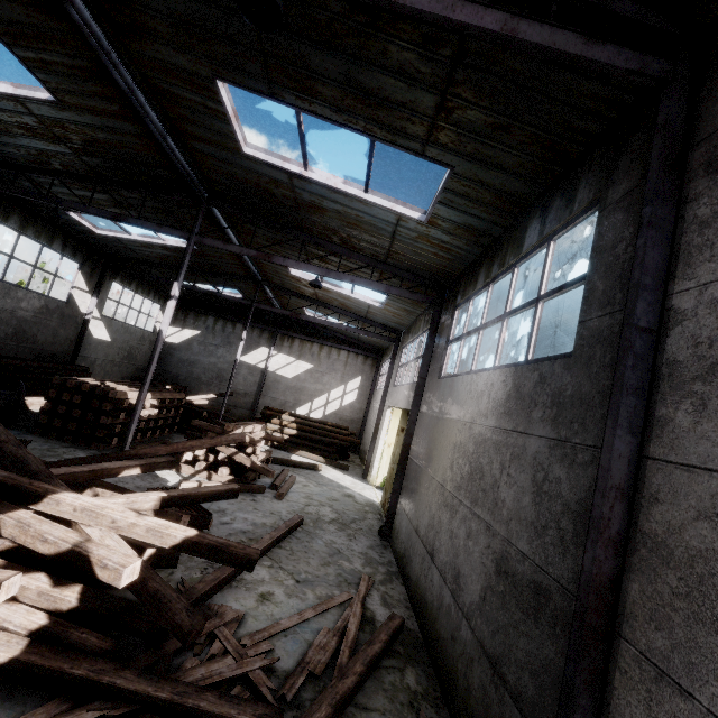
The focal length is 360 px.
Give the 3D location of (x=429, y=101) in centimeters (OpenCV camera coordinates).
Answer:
(101, -372, 519)

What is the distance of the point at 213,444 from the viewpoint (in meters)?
8.20

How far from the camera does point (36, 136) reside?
9391 millimetres

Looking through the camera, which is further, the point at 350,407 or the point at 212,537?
the point at 350,407

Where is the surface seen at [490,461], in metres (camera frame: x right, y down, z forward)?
(1.99, 1.55, 5.43)

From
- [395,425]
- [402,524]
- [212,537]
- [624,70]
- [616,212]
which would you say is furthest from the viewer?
[395,425]

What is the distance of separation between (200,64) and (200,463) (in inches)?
419

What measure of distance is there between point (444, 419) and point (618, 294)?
502cm

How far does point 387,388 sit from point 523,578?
14.9 metres

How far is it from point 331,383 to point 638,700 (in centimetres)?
2452

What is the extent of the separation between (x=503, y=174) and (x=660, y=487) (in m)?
5.27

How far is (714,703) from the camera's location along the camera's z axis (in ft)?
6.64

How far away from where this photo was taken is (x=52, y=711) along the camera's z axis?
3.51 meters

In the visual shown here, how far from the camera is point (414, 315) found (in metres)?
15.7

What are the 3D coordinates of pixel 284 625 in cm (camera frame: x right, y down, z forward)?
(-117, 418, 564)

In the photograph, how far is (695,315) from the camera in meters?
2.74

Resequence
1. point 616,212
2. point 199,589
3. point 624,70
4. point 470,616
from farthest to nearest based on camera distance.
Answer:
1. point 199,589
2. point 470,616
3. point 616,212
4. point 624,70

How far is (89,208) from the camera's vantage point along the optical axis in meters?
10.9

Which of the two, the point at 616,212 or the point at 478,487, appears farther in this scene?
the point at 478,487

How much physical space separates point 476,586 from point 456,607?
735 millimetres

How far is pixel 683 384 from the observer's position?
106 inches

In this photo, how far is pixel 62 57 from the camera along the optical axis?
680 cm

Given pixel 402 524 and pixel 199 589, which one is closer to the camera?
pixel 199 589
